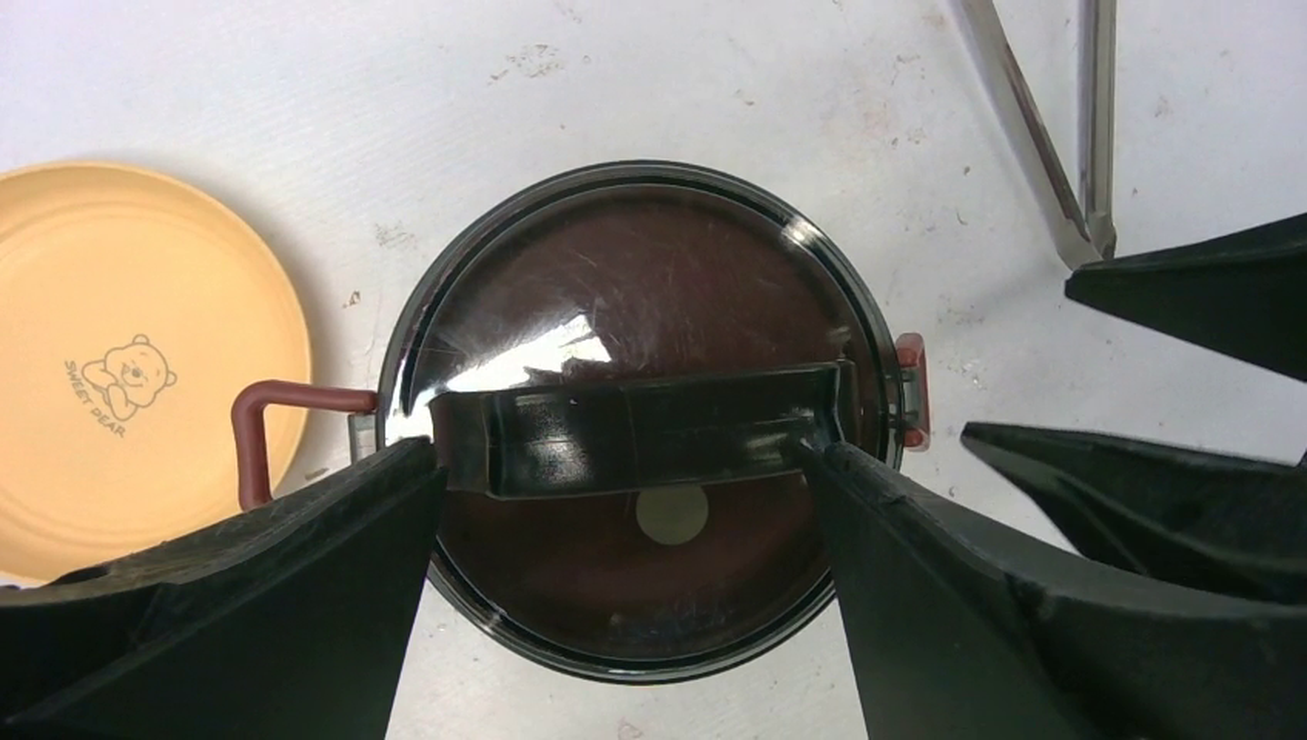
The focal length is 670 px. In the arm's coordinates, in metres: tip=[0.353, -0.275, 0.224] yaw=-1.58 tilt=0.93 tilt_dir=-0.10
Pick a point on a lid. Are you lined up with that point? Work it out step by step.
Lid: at (641, 273)
Going straight down, the gripper lands at: (627, 453)
Error right in the picture: about 0.006 m
Error up in the picture: about 0.046 m
Picture right, in the arm's axes = (cos(yaw), sin(yaw)) = (cos(-1.58), sin(-1.58)) = (-0.009, -1.000)
Picture up, in the arm's axes = (-sin(yaw), cos(yaw)) = (1.000, -0.009)
Move = error right * picture right + error up * picture up = 0.006 * (-0.009, -1.000) + 0.046 * (1.000, -0.009) = (0.046, -0.006) m
Goal = tip + move = (0.353, -0.275) + (0.046, -0.006) = (0.399, -0.281) m
Length of the move = sqrt(0.046^2 + (-0.006)^2) = 0.046 m
Lined up (within 0.02 m)? 0.046 >= 0.02, so no
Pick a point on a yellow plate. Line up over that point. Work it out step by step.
Yellow plate: at (151, 316)
Going straight down, the gripper lands at: (627, 453)
Error right in the picture: about -0.225 m
Error up in the picture: about 0.054 m
Picture right, in the arm's axes = (cos(yaw), sin(yaw)) = (cos(-1.58), sin(-1.58)) = (-0.009, -1.000)
Picture up, in the arm's axes = (-sin(yaw), cos(yaw)) = (1.000, -0.009)
Move = error right * picture right + error up * picture up = -0.225 * (-0.009, -1.000) + 0.054 * (1.000, -0.009) = (0.056, 0.225) m
Goal = tip + move = (0.353, -0.275) + (0.056, 0.225) = (0.409, -0.050) m
Length of the move = sqrt(0.056^2 + 0.225^2) = 0.232 m
Lined up to begin with (within 0.02 m)? 0.232 >= 0.02, so no
